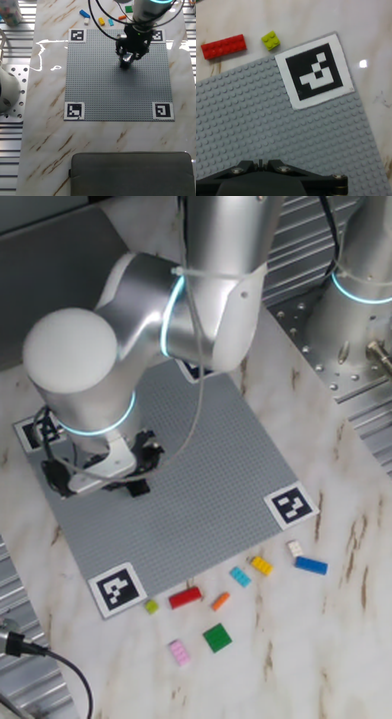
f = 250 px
Give me the depth of the marble desk near <383, 33>. (in millimeters) Just the number.
267

Quick one: depth of the surface at <348, 84>? (in millimeters) Just the number.
266

If I'm looking through this camera, how far away is the surface at <206, 64>? (in millimeters) Just the number.
260

Depth to the surface at <361, 165>, please. (in millimeters) Just the number.
273

